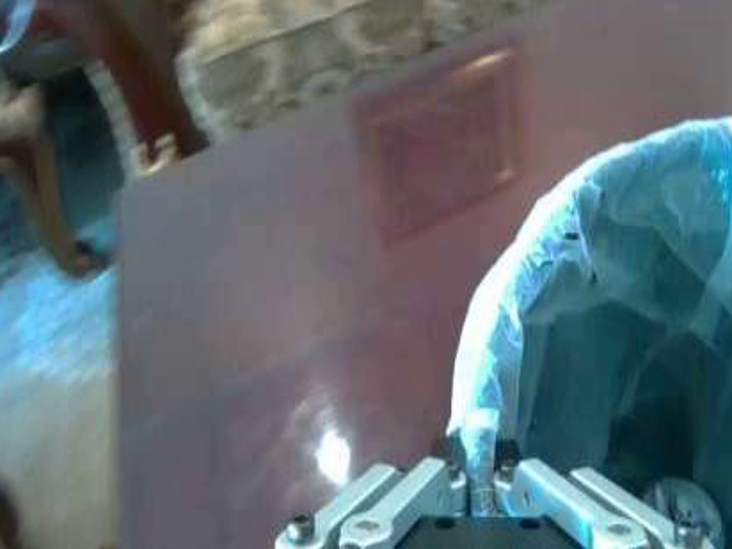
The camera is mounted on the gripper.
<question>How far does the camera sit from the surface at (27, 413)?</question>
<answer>139.5 cm or so.</answer>
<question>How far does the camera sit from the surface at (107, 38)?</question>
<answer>118.1 cm or so.</answer>
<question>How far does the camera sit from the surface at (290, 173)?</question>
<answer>83.4 cm or so.</answer>
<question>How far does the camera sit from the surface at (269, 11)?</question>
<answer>121.7 cm or so.</answer>
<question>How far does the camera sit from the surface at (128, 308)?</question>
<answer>74.7 cm or so.</answer>
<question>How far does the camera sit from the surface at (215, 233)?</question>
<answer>79.0 cm or so.</answer>
